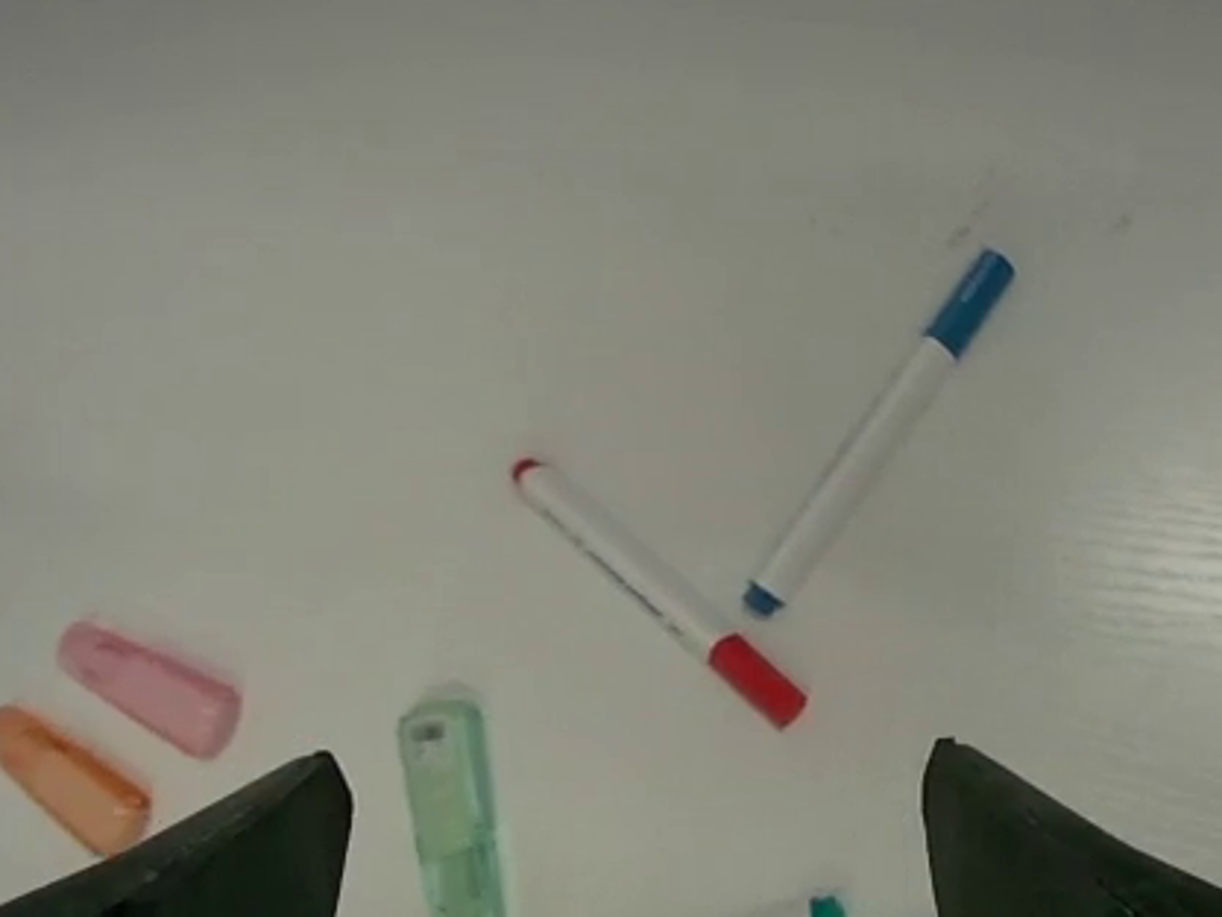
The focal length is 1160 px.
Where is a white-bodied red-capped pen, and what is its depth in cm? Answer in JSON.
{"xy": [672, 602], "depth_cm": 35.8}
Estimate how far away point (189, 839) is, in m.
0.112
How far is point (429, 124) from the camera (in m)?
0.426
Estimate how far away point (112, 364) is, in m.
0.467
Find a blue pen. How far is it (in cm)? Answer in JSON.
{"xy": [906, 399], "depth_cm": 34.0}
